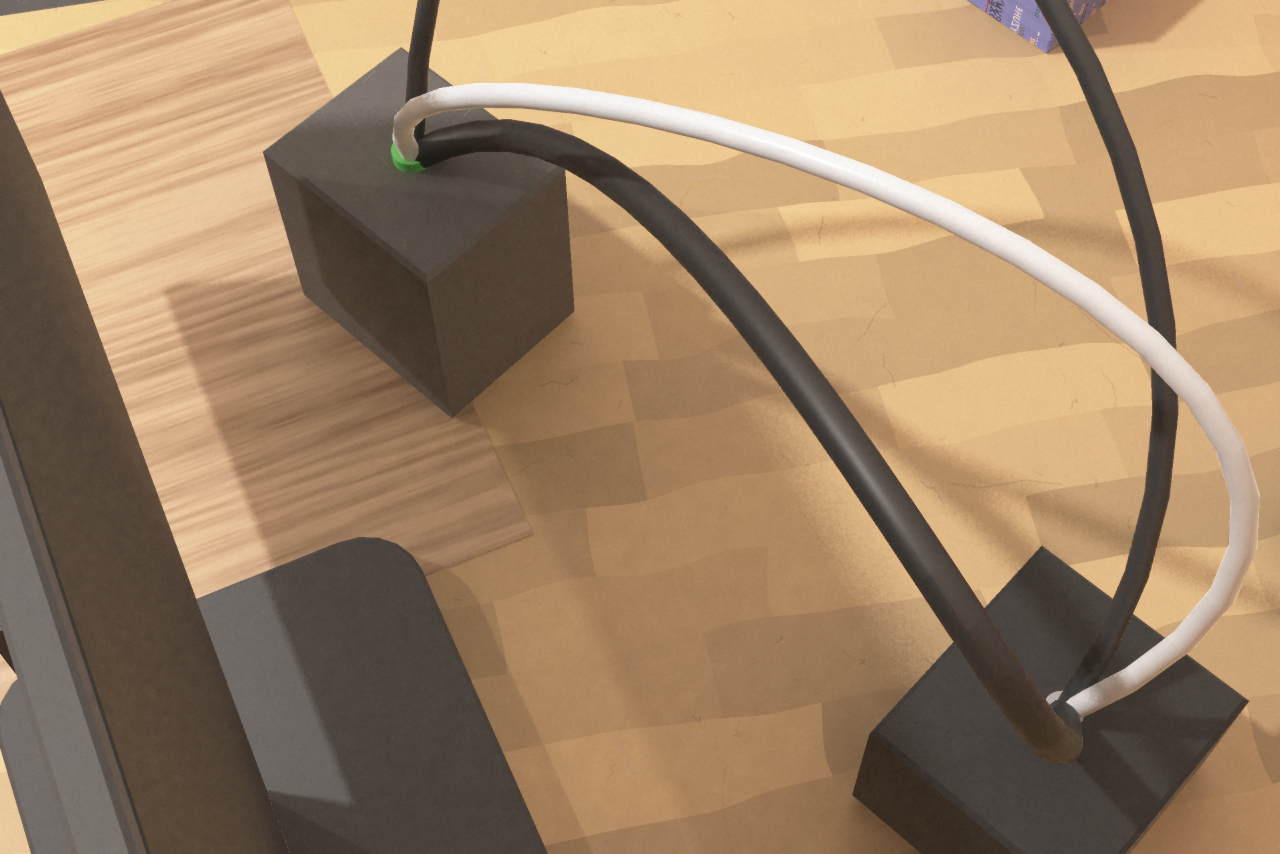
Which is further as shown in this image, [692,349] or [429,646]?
[692,349]

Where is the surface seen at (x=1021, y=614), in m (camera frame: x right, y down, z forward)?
(0.134, 0.066, 0.640)

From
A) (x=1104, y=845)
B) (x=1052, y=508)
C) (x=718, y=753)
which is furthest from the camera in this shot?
(x=1052, y=508)

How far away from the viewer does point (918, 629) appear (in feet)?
2.33

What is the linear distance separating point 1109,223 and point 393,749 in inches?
15.41

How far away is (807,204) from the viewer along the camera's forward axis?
816 mm

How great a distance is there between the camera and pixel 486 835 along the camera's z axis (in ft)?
2.16

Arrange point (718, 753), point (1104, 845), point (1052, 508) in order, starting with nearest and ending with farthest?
1. point (1104, 845)
2. point (718, 753)
3. point (1052, 508)

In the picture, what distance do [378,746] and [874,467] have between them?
0.892ft

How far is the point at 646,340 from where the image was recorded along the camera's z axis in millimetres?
779

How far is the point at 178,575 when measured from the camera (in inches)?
22.50

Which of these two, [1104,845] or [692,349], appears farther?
[692,349]

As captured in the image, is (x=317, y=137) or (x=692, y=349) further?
(x=692, y=349)

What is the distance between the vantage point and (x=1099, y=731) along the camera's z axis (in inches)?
24.31

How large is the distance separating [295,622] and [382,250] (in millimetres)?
148

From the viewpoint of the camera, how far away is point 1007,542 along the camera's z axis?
72.9 centimetres

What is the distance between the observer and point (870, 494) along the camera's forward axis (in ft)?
1.58

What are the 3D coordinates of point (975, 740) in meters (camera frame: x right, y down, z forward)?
(0.114, 0.106, 0.616)

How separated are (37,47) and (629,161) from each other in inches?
11.47

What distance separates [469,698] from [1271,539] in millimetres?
326

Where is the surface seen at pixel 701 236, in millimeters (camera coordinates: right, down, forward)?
(19, -58, 550)

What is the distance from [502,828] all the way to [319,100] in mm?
367

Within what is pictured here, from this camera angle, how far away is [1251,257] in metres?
0.80
